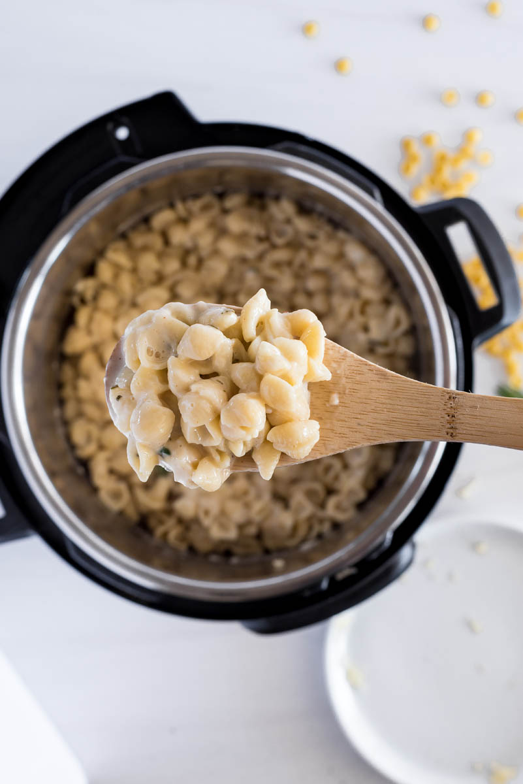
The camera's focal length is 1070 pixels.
d(the shell pasta in pot at (232, 274), the cooked pasta on spoon at (215, 389)) = 17.6 centimeters
the shell pasta in pot at (232, 274) distance to camera = 60.1 centimeters
the cooked pasta on spoon at (215, 389) z distance from camera = 43.7 centimeters
the cooked pasta on spoon at (215, 389)_width = 7.2 centimeters
